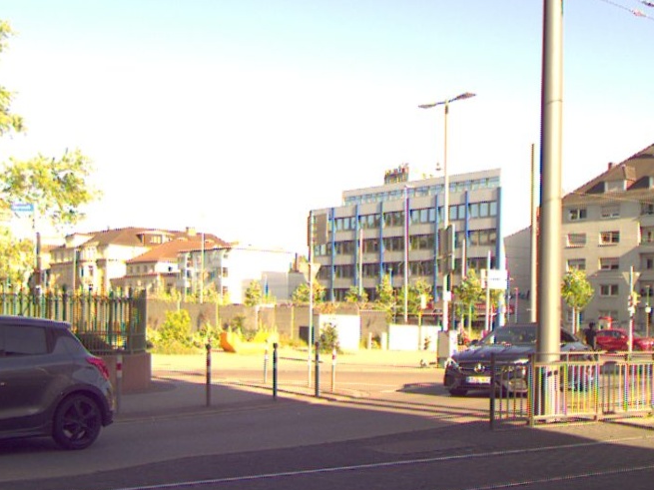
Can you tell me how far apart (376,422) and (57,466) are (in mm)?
5231

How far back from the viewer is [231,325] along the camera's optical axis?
53600mm

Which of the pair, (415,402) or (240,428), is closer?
(240,428)

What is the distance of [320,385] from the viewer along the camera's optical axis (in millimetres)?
19367

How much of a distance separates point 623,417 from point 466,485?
6223 mm

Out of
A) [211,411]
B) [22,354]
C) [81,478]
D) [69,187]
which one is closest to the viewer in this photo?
[81,478]

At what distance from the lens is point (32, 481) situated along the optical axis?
7.70 m

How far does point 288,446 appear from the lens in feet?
32.4

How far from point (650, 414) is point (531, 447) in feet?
14.2

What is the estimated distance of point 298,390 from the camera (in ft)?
59.9

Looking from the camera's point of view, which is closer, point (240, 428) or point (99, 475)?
point (99, 475)

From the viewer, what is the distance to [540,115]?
46.4ft

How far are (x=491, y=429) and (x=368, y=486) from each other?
421 cm

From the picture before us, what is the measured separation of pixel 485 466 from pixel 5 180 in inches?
2136

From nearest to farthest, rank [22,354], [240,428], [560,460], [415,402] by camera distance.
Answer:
[560,460]
[22,354]
[240,428]
[415,402]

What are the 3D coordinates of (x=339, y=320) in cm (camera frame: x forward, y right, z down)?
(5620, 66, 420)

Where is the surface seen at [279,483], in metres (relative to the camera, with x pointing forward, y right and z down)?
(7.95, -0.40, 1.88)

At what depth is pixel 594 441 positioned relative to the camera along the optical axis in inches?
443

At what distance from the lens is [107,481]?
7910mm

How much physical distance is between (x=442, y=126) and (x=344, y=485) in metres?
27.3

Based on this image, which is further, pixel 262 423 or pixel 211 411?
pixel 211 411

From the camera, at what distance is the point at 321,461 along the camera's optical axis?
363 inches

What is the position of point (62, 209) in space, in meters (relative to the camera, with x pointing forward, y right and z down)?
(60.73, -16.62, -2.12)
